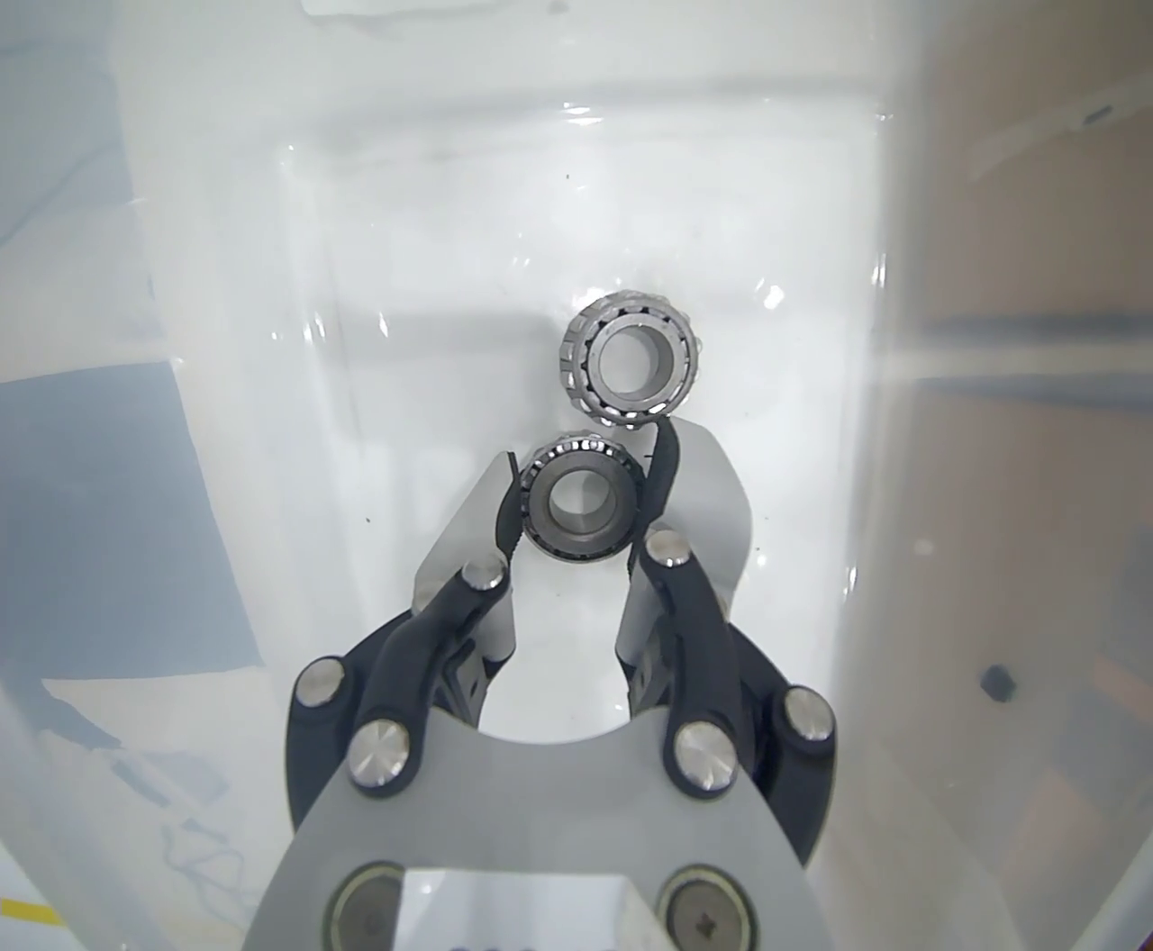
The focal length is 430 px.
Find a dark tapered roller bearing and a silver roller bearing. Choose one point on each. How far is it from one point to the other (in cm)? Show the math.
Dark tapered roller bearing: at (582, 507), depth ≈ 12.8 cm
Silver roller bearing: at (589, 361), depth ≈ 11.4 cm
Gap across the image ≈ 4.0 cm
Depth gap = 12.8 − 11.4 = 1.4 cm
Straight-line distance = √(gap across the image² + depth gap²) = √(4.0² + 1.4²) = 4.2 cm
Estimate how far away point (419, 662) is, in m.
0.07
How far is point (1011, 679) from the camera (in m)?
0.10
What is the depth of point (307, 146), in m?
0.11
